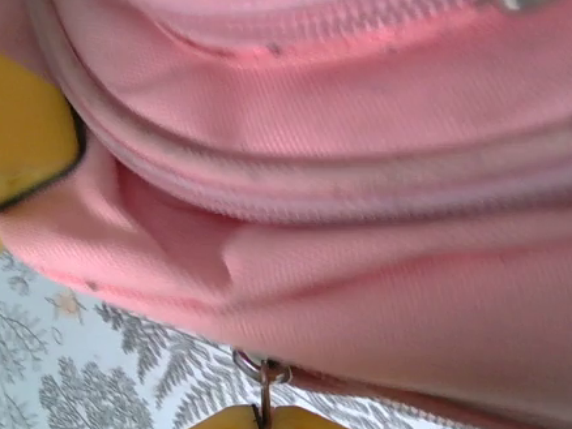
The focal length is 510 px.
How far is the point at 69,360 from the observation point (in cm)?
22.7

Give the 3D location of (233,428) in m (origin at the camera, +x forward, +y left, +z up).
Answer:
(0.081, 0.009, -0.035)

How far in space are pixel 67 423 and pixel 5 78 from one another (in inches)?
7.49

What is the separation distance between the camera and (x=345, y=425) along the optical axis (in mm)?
175

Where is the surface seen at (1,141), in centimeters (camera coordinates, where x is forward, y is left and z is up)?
(8.3, 4.7, 1.2)

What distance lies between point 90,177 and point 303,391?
0.361ft

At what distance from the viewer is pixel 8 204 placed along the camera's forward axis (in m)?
0.096

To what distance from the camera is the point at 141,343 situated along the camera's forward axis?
0.210 metres

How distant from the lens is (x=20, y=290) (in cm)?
24.4

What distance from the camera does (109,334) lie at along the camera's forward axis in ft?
0.717

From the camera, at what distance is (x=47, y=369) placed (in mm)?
233

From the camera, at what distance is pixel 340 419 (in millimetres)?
173

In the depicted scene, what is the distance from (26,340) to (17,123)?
0.189 metres

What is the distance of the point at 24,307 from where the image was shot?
0.242m

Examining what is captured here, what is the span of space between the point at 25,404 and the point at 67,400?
3.0cm

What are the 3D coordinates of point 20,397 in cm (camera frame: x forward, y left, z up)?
(24.0, 13.2, -9.0)

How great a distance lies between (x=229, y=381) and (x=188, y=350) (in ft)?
0.070
